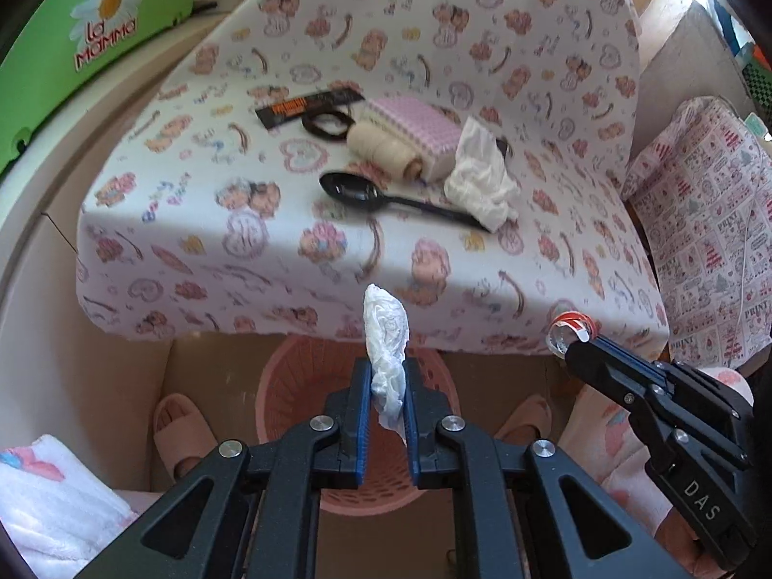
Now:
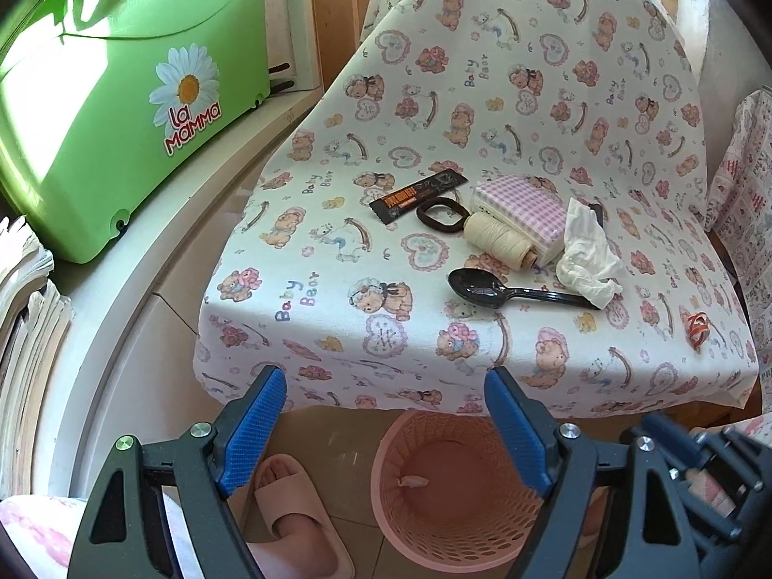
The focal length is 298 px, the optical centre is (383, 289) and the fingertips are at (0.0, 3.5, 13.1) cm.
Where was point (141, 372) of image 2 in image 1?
[29, 301]
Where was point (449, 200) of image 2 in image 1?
[340, 113]
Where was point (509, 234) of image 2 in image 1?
[394, 142]
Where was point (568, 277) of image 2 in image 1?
[455, 193]
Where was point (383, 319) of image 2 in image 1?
[245, 216]
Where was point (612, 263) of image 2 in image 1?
[507, 188]
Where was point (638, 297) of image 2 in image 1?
[536, 230]
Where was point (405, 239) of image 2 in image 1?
[285, 144]
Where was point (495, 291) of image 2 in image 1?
[368, 194]
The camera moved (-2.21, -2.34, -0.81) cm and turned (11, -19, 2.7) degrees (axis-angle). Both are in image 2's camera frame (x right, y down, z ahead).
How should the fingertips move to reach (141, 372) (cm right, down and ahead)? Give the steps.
In image 1: (29, 301)
Lens distortion: too large to triangulate
Estimated depth ≈ 18.8 cm
Right of the camera ≈ -21.1 cm
Down from the camera ≈ 7.3 cm
From the fingertips = (right, down, depth) - fingertips = (-21.1, 7.3, 18.8) - (0.0, 3.5, 13.1) = (-21.1, 3.8, 5.7) cm
Would the fingertips close on that exact spot? no
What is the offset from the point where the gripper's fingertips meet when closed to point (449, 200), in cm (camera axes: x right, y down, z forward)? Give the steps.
In image 1: (340, 113)
Lens distortion: too large to triangulate
Estimated depth ≈ 22.4 cm
Right of the camera ≈ 5.2 cm
Down from the camera ≈ -7.0 cm
From the fingertips = (right, down, depth) - fingertips = (5.2, -7.0, 22.4) - (0.0, 3.5, 13.1) = (5.2, -10.5, 9.3) cm
Would the fingertips close on that exact spot? no
